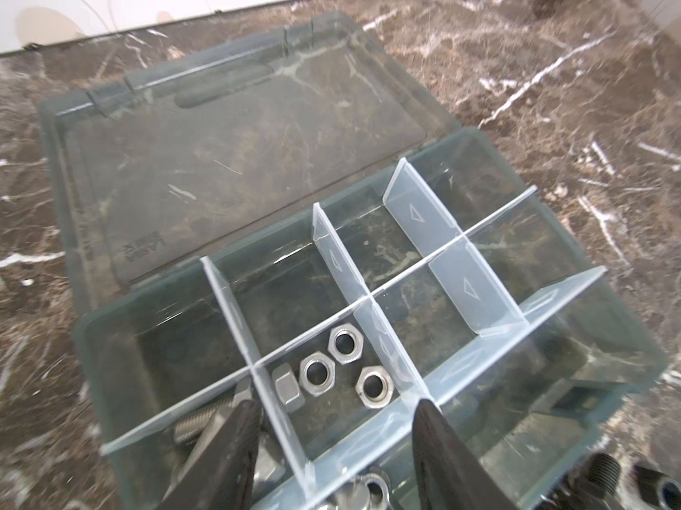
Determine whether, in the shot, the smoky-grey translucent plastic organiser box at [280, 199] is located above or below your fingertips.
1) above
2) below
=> 1
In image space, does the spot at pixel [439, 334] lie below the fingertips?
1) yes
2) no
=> 2
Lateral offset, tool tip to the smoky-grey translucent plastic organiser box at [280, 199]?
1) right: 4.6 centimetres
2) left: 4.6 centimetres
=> 2
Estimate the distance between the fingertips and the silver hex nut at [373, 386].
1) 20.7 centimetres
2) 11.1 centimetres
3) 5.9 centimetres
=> 2
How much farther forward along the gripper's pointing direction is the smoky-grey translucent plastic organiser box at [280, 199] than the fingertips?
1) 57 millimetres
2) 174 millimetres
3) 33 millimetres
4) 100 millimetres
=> 2
